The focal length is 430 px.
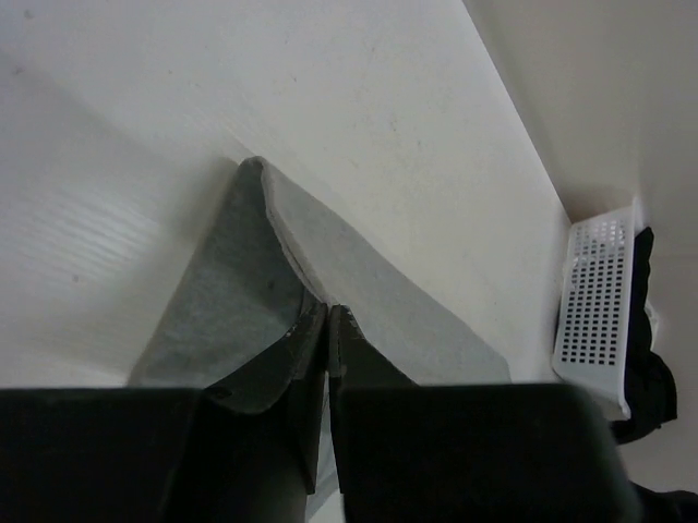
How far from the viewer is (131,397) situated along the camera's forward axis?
33 millimetres

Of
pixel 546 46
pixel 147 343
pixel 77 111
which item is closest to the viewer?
pixel 77 111

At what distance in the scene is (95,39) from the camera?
191 mm

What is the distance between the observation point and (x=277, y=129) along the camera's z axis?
269 mm

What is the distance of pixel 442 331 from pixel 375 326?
0.109 metres

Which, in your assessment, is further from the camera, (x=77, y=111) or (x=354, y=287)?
(x=354, y=287)

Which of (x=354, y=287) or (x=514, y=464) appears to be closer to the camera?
(x=514, y=464)

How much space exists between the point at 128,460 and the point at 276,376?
0.177ft

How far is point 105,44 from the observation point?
19.4 cm

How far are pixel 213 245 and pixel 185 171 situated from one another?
42 millimetres

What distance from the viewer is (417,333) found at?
38.2cm

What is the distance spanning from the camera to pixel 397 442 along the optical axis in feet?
0.099

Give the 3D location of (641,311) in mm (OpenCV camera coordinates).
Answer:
(526, 76, 736)

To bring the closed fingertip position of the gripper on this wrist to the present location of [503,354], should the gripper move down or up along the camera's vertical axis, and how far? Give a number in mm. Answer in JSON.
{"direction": "down", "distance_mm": 94}

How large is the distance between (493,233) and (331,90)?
0.297 meters

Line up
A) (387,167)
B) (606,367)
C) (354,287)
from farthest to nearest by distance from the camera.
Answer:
(606,367) > (387,167) > (354,287)

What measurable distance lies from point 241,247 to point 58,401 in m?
0.218

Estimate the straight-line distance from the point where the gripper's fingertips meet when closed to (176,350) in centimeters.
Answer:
10.8

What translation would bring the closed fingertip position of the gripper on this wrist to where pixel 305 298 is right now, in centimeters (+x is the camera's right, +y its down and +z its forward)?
(-1.8, 0.4, 13.3)

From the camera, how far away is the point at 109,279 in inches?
7.71

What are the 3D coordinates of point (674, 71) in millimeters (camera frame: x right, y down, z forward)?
(391, -230, 494)

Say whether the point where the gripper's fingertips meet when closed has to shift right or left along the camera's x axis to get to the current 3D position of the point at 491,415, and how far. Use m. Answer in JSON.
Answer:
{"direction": "right", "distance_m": 0.016}

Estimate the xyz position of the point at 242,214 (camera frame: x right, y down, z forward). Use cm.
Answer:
(-5.7, -3.1, 24.7)

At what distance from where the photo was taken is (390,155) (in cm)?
35.8

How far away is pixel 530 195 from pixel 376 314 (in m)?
0.400

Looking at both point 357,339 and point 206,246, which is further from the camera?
point 206,246

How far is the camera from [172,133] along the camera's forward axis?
21.8 cm
